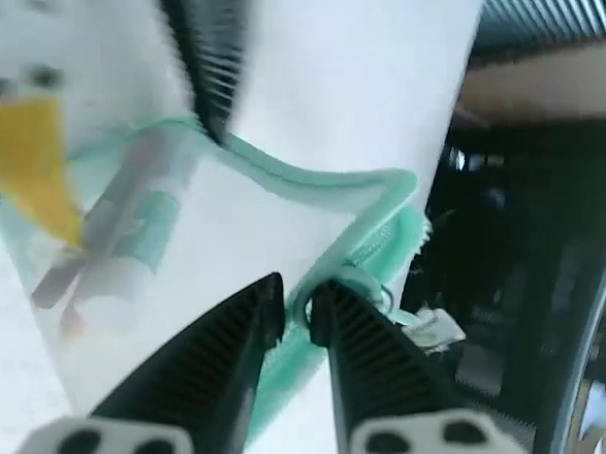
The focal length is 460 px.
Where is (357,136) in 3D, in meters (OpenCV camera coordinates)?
(0.045, -0.074, 0.380)

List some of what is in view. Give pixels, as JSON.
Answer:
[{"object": "little green ring", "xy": [365, 287]}, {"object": "stationery", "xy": [118, 232]}]

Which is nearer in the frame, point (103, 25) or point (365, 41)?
point (103, 25)

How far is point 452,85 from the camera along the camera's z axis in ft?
1.417

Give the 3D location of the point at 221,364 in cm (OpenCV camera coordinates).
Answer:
(-1.7, 2.9, 9.9)

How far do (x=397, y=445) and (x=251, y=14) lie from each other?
281mm

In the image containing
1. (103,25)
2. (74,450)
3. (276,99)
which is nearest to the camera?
(74,450)

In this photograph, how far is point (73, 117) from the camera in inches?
9.81

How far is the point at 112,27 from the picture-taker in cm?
24.9

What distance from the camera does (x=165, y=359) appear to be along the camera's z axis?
3.93 inches

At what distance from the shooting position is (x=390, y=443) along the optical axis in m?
0.076

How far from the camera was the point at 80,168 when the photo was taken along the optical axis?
0.253 m

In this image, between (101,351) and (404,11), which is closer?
(101,351)

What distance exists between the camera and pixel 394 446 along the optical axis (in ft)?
0.245

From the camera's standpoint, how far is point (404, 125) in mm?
409

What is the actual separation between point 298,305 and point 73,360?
0.692ft

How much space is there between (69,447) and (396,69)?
370mm

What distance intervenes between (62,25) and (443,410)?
0.248 m
